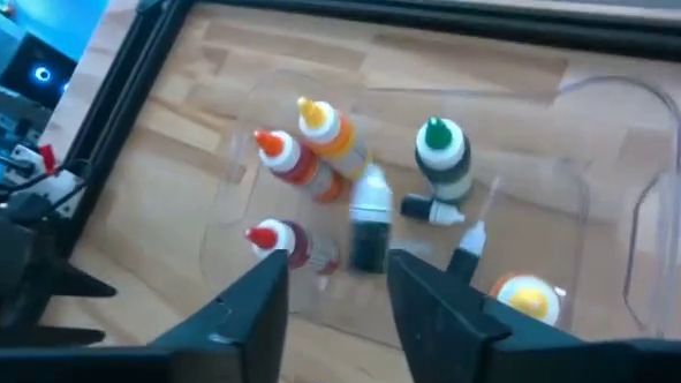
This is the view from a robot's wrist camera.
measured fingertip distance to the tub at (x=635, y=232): 0.258 m
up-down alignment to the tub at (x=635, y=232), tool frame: 0.050 m down
